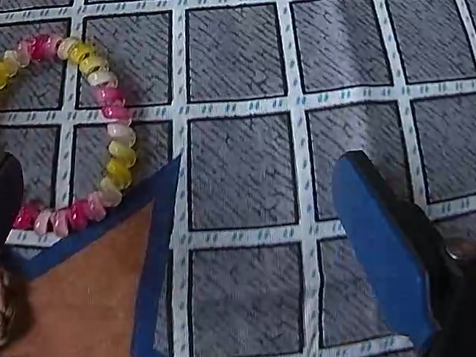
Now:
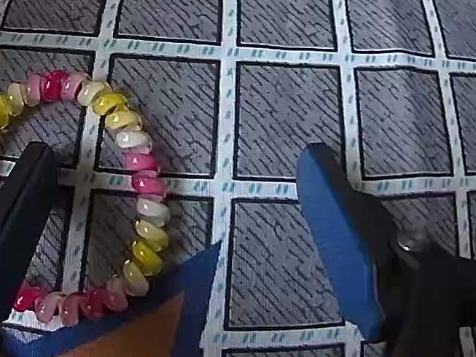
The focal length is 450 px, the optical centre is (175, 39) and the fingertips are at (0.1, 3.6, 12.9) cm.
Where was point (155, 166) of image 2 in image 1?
[122, 98]
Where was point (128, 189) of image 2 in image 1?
[102, 121]
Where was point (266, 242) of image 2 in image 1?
[220, 153]
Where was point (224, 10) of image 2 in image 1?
out of view
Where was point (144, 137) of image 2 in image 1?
[111, 76]
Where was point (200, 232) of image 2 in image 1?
[163, 149]
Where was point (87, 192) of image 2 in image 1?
[70, 127]
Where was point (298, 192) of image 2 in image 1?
[245, 110]
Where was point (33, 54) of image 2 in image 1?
[23, 27]
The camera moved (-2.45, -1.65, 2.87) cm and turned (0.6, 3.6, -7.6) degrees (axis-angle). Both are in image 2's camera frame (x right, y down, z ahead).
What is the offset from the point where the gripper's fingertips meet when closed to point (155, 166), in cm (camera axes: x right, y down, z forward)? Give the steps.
Same point in image 1: (122, 98)
Lens distortion: small
With the camera's turn undone = (122, 98) rotated by (-0.6, -3.6, 7.6) degrees = (85, 94)
Parallax in y = 94 - 166 = -72 px
Pixels from centre = 94 - 39 = 55 px
Depth = (focal length · move down - pixels from centre · move ahead) / parallax = (450 · (-1.65) - 55 · 2.87) / (-72) = (-742.5 - 157.85) / (-72) = -900.35 / (-72) = 12.5 cm
Right of the camera = (x - centre x) · depth / focal length = (155 - 175) · 12.5 / 450 = -0.6 cm
Down from the camera = (y - centre y) · depth / focal length = (166 - 39) · 12.5 / 450 = 3.5 cm
Offset = (right, down, depth) - fingertips = (-0.6, 3.5, 12.5) - (0.1, 3.6, 12.9) = (-0.7, -0.1, -0.4) cm
Between the fingers? yes
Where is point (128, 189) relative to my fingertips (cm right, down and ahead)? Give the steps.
Same point in image 1: (102, 121)
Lens distortion: too large to triangulate
Estimated depth ≈ 12.0 cm
Right of the camera ≈ -1.3 cm
Down from the camera ≈ 4.2 cm
Offset = (right, down, depth) - fingertips = (-1.3, 4.2, 12.0) - (0.1, 3.6, 12.9) = (-1.4, 0.6, -0.9) cm
Between the fingers? yes
